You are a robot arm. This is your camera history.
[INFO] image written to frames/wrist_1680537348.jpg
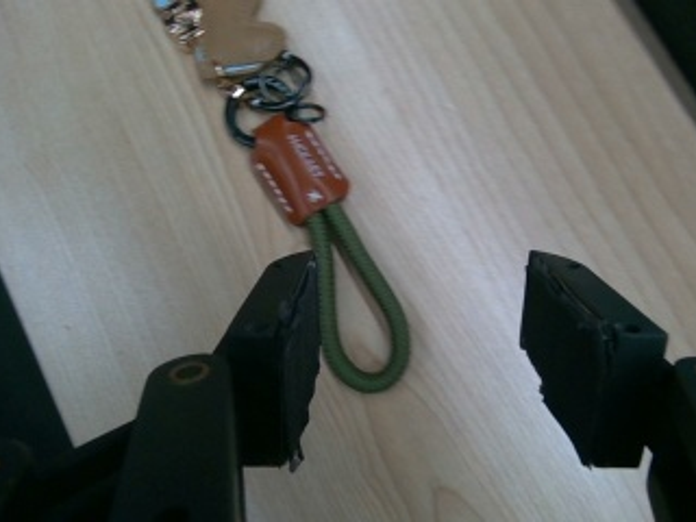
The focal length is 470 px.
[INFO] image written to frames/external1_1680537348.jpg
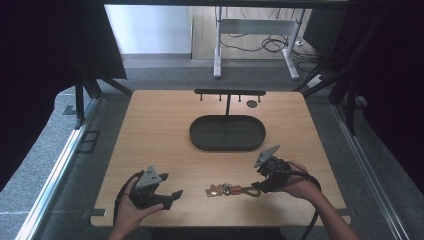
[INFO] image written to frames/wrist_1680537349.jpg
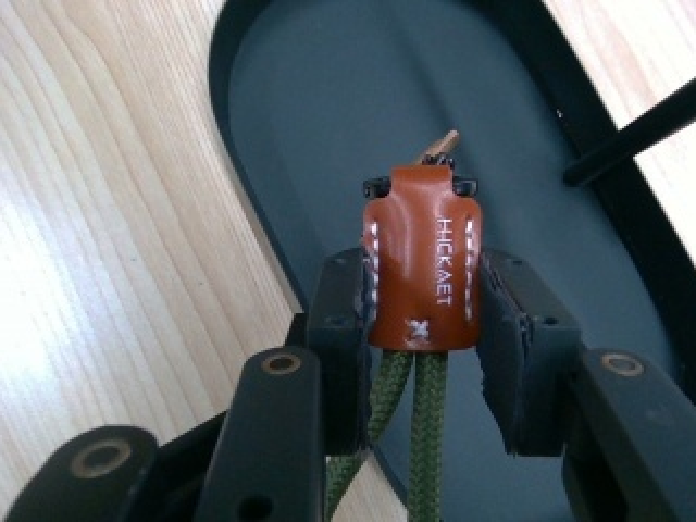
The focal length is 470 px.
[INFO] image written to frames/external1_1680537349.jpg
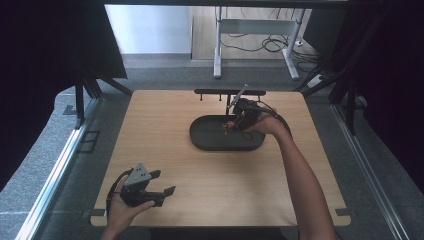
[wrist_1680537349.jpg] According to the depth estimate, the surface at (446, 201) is 88mm from the camera.
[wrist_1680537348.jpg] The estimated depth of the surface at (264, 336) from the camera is 71mm.
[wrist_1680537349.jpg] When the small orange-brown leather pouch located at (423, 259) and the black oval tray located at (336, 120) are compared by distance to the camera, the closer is the small orange-brown leather pouch.
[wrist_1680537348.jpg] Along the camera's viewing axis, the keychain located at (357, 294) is 173mm out.
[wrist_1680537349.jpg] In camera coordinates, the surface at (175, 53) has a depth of 230mm.
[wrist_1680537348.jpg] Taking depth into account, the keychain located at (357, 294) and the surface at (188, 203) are 71mm apart.
